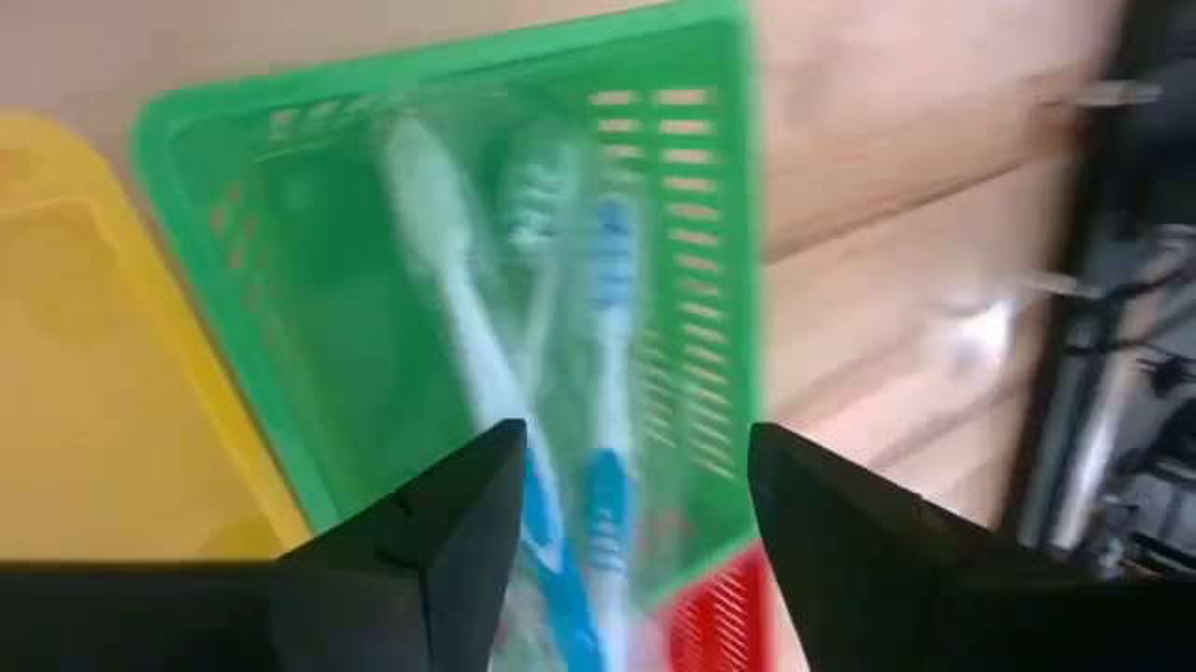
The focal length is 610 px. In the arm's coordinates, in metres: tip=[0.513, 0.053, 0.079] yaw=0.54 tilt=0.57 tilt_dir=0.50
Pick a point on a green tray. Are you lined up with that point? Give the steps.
Green tray: at (449, 75)
Going straight down, the gripper lands at: (533, 359)
Offset right in the image ~ -0.020 m
Offset up in the image ~ 0.061 m
Image right, in the arm's axes = (cos(yaw), sin(yaw)) = (cos(0.54), sin(0.54)) = (0.858, 0.514)
Image up, in the arm's axes = (-sin(yaw), cos(yaw)) = (-0.514, 0.858)
Move = offset right * image right + offset up * image up = -0.020 * (0.858, 0.514) + 0.061 * (-0.514, 0.858) = (-0.049, 0.042) m
Target = tip + move = (0.513, 0.053) + (-0.049, 0.042) = (0.464, 0.095) m
Distance to move = sqrt((-0.049)**2 + 0.042**2) = 0.065 m
Lined up (within 0.02 m)? 0.065 >= 0.02, so no
